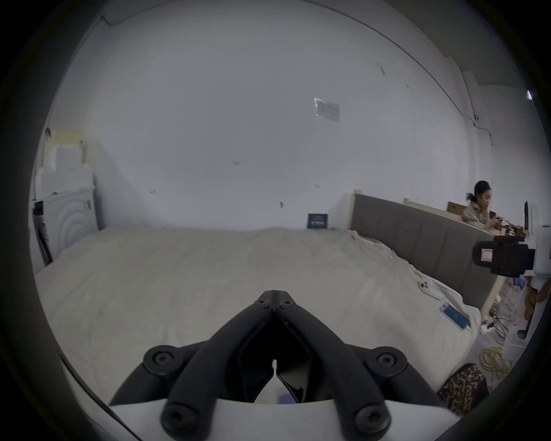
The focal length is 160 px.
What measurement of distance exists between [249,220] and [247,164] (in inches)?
15.89

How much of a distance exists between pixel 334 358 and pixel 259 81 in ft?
4.57

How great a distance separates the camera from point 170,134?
0.90 metres

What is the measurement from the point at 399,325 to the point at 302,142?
1.20 metres

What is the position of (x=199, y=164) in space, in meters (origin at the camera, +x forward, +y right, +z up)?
(1.006, -0.527, 0.389)

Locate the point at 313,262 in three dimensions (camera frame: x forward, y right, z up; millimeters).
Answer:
(718, 170, -191)

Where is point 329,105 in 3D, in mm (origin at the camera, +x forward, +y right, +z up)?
(1051, 433, 928)

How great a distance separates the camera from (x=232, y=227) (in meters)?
1.17

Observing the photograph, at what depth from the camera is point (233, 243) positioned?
2.874 ft

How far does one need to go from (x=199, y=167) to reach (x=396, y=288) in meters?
1.30

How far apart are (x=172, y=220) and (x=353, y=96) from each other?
1.82 meters

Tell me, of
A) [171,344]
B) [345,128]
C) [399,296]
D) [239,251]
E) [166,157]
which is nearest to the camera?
[171,344]

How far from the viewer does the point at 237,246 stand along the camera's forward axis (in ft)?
2.77

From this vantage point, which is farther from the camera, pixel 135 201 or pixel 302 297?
pixel 135 201

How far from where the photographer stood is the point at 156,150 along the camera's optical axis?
89.9cm

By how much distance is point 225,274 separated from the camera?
23.07 inches

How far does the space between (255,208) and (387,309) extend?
1.00 m

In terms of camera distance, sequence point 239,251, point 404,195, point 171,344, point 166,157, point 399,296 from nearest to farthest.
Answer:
point 171,344, point 399,296, point 239,251, point 166,157, point 404,195

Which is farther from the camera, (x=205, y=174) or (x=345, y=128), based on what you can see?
(x=345, y=128)

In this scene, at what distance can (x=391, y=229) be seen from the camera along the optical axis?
2.678ft

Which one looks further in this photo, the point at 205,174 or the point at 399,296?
the point at 205,174

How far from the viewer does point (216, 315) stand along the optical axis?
38.7cm

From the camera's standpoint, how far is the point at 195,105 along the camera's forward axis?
873mm
